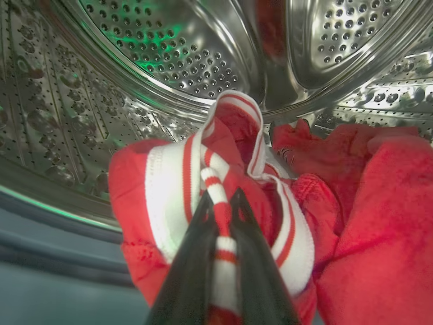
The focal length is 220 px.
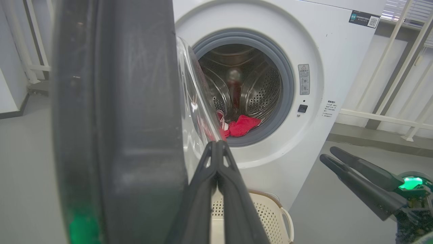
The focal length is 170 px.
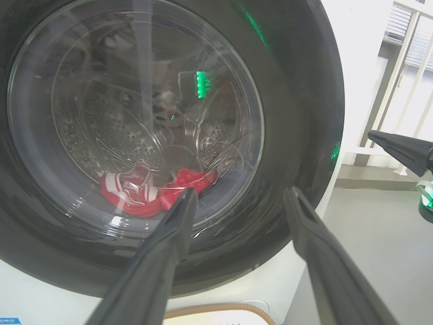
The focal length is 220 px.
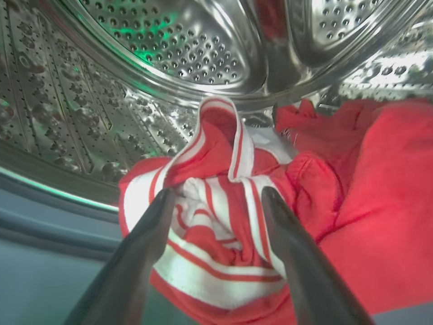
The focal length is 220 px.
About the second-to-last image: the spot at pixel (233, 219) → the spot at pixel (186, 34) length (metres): 0.253
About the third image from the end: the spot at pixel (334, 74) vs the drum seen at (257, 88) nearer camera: spot at pixel (334, 74)
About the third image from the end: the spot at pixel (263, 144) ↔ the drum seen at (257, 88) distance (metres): 0.371
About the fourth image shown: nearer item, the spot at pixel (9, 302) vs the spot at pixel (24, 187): spot at pixel (9, 302)
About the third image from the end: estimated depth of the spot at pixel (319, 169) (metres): 1.015
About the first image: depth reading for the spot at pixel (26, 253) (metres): 0.123
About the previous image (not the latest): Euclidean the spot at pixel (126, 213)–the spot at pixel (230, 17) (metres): 0.321
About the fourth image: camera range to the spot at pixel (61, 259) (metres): 0.123
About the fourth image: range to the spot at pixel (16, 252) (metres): 0.112
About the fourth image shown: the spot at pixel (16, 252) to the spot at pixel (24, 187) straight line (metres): 0.044
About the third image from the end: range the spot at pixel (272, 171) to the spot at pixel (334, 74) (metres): 0.348
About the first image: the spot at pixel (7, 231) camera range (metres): 0.123
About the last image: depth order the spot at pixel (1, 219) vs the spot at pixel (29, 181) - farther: spot at pixel (29, 181)
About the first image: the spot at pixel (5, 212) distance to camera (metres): 0.129
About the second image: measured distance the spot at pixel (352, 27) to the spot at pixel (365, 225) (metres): 0.818
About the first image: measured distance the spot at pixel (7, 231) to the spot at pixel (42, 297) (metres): 0.044
